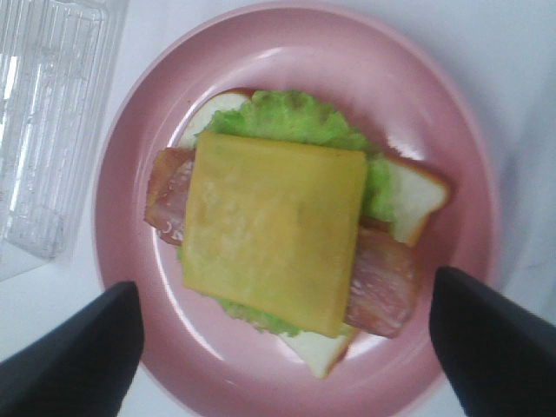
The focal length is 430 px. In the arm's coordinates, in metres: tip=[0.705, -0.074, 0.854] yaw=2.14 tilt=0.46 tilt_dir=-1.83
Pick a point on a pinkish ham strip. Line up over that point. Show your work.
Pinkish ham strip: pixel (385, 282)
Going straight down, the gripper lands at: (327, 259)
Gap right in the picture ≈ 0.025 m
Gap up in the picture ≈ -0.006 m
Picture right, in the arm's axes = (cos(yaw), sin(yaw)) = (cos(2.14), sin(2.14)) = (-0.539, 0.842)
Picture up, in the arm's axes = (-sin(yaw), cos(yaw)) = (-0.842, -0.539)
Move = gap right * picture right + gap up * picture up = 0.025 * (-0.539, 0.842) + (-0.006) * (-0.842, -0.539) = (-0.008, 0.024) m
New position = tip + move = (0.705, -0.074) + (-0.008, 0.024) = (0.697, -0.050) m
Length of the move = sqrt((-0.008)^2 + 0.024^2) = 0.025 m
Lined up already (within 0.02 m)? 0.025 >= 0.02, so no
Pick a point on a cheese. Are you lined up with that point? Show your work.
Cheese: pixel (273, 210)
Going straight down, the gripper lands at: (327, 259)
Gap right in the picture ≈ -0.026 m
Gap up in the picture ≈ 0.022 m
Picture right, in the arm's axes = (cos(yaw), sin(yaw)) = (cos(2.14), sin(2.14)) = (-0.539, 0.842)
Picture up, in the arm's axes = (-sin(yaw), cos(yaw)) = (-0.842, -0.539)
Move = gap right * picture right + gap up * picture up = -0.026 * (-0.539, 0.842) + 0.022 * (-0.842, -0.539) = (-0.005, -0.034) m
New position = tip + move = (0.705, -0.074) + (-0.005, -0.034) = (0.700, -0.108) m
Length of the move = sqrt((-0.005)^2 + (-0.034)^2) = 0.034 m
Lined up (within 0.02 m)? 0.034 >= 0.02, so no
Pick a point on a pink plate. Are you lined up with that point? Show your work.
Pink plate: pixel (222, 368)
Going straight down, the gripper lands at: (327, 259)
Gap right in the picture ≈ -0.063 m
Gap up in the picture ≈ -0.069 m
Picture right, in the arm's axes = (cos(yaw), sin(yaw)) = (cos(2.14), sin(2.14)) = (-0.539, 0.842)
Picture up, in the arm's axes = (-sin(yaw), cos(yaw)) = (-0.842, -0.539)
Move = gap right * picture right + gap up * picture up = -0.063 * (-0.539, 0.842) + (-0.069) * (-0.842, -0.539) = (0.092, -0.016) m
New position = tip + move = (0.705, -0.074) + (0.092, -0.016) = (0.797, -0.090) m
Length of the move = sqrt(0.092^2 + (-0.016)^2) = 0.093 m
Lined up (within 0.02 m)? 0.093 >= 0.02, so no
